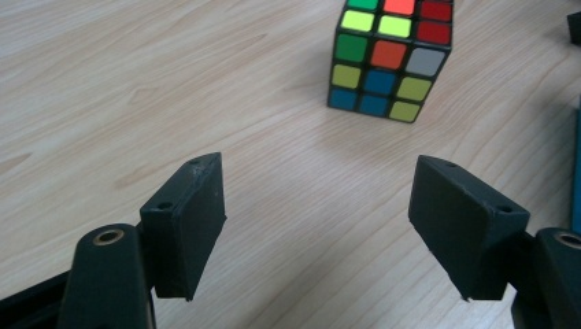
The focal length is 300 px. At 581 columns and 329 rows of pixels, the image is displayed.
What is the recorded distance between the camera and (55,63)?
0.220 metres

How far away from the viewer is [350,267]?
5.56 inches

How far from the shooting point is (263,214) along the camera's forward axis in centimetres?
15.6

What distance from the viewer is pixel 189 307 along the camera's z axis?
134 mm

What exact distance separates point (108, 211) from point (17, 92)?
0.129 meters

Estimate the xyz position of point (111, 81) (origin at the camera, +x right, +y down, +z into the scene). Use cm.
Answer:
(-12.6, -5.9, 20.9)

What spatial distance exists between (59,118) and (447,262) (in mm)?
231

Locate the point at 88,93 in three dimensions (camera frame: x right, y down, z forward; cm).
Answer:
(-13.8, -4.9, 20.3)

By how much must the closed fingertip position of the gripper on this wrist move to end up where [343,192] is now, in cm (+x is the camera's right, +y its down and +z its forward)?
(1.9, 0.9, 4.9)

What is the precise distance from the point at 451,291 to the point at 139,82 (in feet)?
0.742

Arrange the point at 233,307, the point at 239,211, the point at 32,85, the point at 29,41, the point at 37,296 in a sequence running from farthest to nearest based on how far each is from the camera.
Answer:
the point at 29,41
the point at 32,85
the point at 239,211
the point at 233,307
the point at 37,296

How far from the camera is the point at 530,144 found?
0.175m

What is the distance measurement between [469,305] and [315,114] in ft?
0.421

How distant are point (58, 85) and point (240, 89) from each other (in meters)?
0.130

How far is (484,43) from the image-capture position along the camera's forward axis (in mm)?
222

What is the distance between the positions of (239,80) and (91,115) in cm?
10.0

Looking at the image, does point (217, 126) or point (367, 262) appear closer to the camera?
point (367, 262)

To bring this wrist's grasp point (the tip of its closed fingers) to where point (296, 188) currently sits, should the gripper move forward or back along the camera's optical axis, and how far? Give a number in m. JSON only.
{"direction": "forward", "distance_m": 0.051}

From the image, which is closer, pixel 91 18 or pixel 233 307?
pixel 233 307

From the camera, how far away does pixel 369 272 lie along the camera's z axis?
0.140 m

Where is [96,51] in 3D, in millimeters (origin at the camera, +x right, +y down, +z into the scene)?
(-148, -87, 226)

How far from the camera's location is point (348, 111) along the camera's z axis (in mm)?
190

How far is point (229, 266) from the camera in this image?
143mm

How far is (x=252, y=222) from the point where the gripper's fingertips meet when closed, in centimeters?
5.6

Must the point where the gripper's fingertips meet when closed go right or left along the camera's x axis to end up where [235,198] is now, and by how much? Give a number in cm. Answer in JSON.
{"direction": "left", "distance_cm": 4.0}

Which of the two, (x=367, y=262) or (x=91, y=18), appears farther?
(x=91, y=18)

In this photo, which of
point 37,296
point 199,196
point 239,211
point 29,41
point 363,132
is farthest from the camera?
point 29,41
